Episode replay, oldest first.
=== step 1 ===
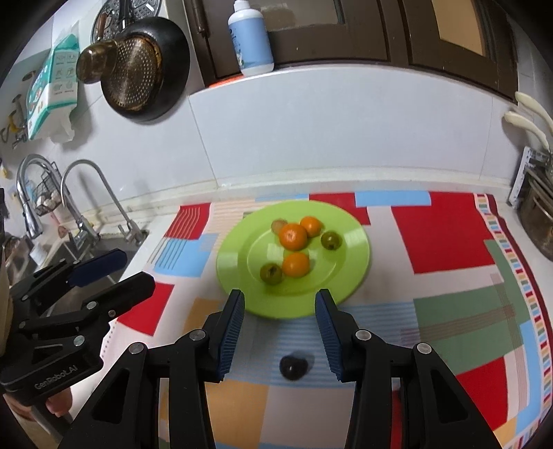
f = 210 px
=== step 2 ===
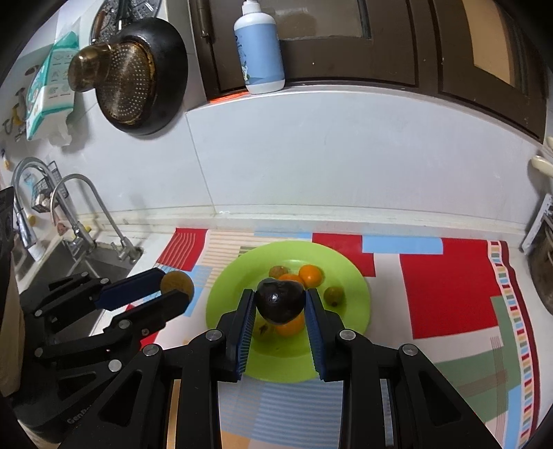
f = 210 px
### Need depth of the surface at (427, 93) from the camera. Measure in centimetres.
22.1 cm

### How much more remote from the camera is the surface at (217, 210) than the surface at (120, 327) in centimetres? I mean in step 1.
17.4 cm

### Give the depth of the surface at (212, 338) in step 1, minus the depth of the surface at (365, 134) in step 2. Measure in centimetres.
-17.5 cm

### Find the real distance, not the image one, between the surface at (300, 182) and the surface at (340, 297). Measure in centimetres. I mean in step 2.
18.1 cm

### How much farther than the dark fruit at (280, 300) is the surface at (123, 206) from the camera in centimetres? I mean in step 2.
34.4 cm

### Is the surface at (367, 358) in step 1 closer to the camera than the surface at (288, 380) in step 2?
yes

